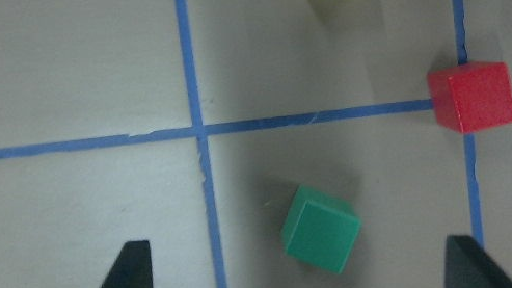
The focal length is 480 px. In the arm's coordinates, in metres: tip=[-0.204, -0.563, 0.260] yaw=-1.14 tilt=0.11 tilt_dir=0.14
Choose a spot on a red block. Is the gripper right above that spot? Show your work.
Red block: pixel (473, 93)
Spot straight below the gripper: (264, 138)
Error right in the picture: about 0.164 m
Error up in the picture: about 0.039 m
Picture right, in the arm's axes = (cos(yaw), sin(yaw)) = (cos(-1.14), sin(-1.14)) = (0.418, -0.909)
Picture up, in the arm's axes = (-sin(yaw), cos(yaw)) = (0.909, 0.418)
Move = error right * picture right + error up * picture up = 0.164 * (0.418, -0.909) + 0.039 * (0.909, 0.418) = (0.104, -0.133) m
Goal = tip + move = (-0.204, -0.563) + (0.104, -0.133) = (-0.100, -0.696) m
Length of the move = sqrt(0.104^2 + (-0.133)^2) = 0.169 m
Lined up (within 0.02 m)? 0.169 >= 0.02, so no
